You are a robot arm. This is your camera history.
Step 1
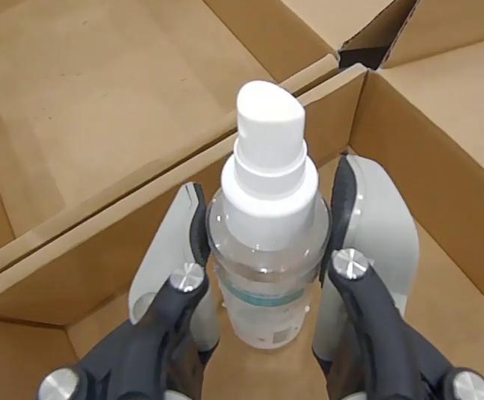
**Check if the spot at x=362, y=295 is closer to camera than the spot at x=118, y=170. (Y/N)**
Y.

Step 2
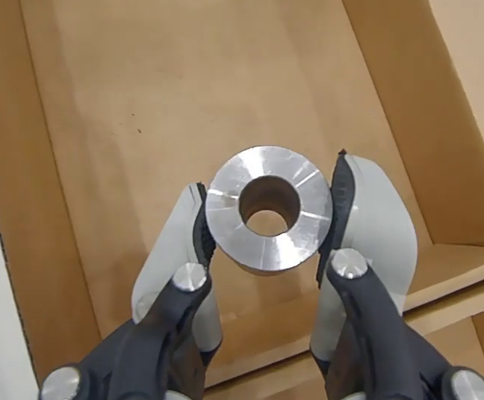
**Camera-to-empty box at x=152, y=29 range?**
Approximately 22.0 centimetres.

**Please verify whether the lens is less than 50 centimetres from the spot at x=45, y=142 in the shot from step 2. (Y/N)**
Y.

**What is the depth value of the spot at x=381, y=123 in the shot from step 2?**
Approximately 21.5 centimetres.

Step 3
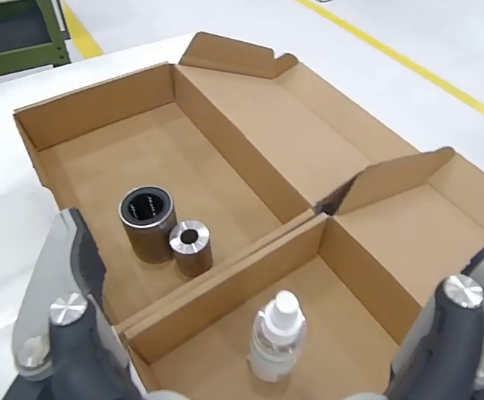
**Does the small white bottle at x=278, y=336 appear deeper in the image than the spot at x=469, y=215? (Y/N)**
N.

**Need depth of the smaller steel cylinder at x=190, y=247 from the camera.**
Approximately 34.7 centimetres.

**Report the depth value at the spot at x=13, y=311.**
Approximately 36.6 centimetres.

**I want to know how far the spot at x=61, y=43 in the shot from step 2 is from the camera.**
Approximately 21.8 centimetres.

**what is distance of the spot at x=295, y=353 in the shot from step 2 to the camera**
Approximately 14.1 centimetres.

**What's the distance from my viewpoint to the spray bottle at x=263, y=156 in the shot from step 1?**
Approximately 8.3 centimetres.

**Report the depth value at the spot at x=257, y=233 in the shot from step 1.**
Approximately 9.7 centimetres.

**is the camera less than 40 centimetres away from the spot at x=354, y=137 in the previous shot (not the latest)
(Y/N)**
Y.

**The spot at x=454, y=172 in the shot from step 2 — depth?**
Approximately 17.2 centimetres.

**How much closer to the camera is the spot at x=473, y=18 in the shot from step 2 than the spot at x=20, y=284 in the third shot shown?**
21.3 centimetres.

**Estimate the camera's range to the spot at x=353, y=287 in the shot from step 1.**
Approximately 8.2 centimetres.

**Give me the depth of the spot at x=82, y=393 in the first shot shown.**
Approximately 7.2 centimetres.

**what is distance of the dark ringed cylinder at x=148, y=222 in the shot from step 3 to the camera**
Approximately 34.0 centimetres.

